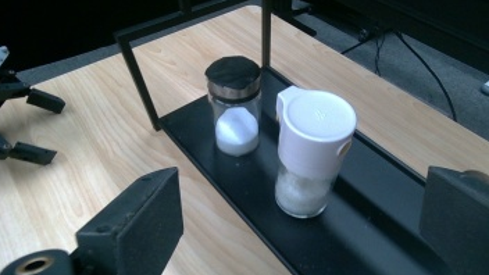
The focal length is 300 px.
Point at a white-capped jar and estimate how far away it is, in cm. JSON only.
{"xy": [311, 154], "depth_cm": 23.6}
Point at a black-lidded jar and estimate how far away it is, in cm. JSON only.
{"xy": [234, 104], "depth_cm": 31.1}
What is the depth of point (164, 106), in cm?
44.8
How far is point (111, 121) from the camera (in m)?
0.425
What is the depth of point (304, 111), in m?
0.243
